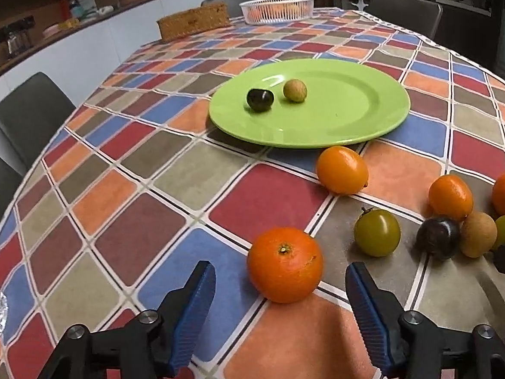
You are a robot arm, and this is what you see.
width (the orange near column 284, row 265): 3.9cm.
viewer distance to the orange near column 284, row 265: 12.3cm.
